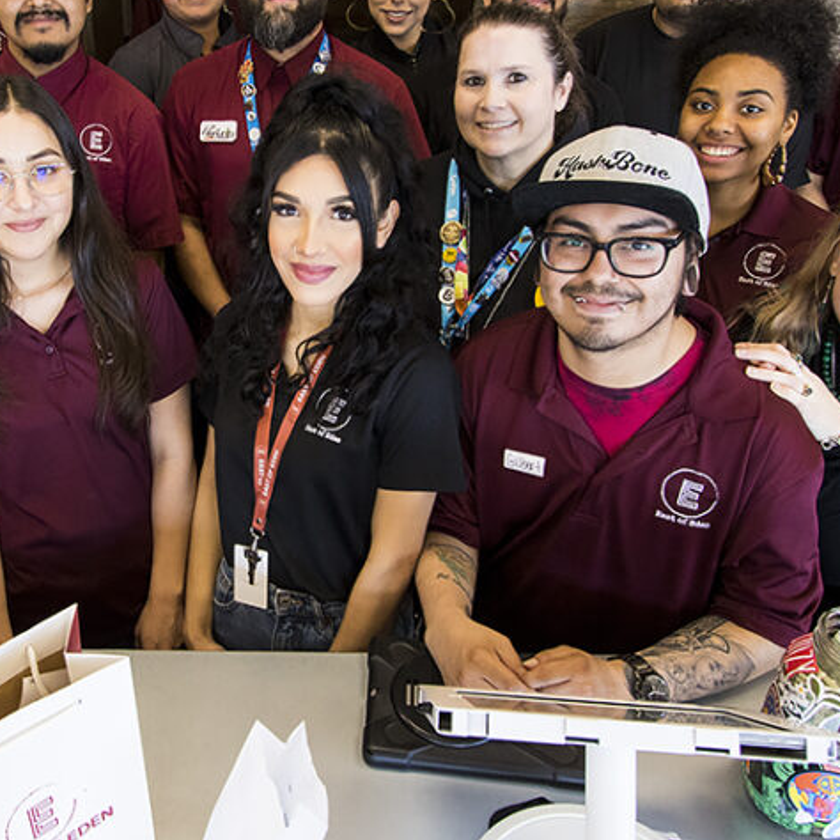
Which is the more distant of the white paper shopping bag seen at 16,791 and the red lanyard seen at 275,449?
red lanyard
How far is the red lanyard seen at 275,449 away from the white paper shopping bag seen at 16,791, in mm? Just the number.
653
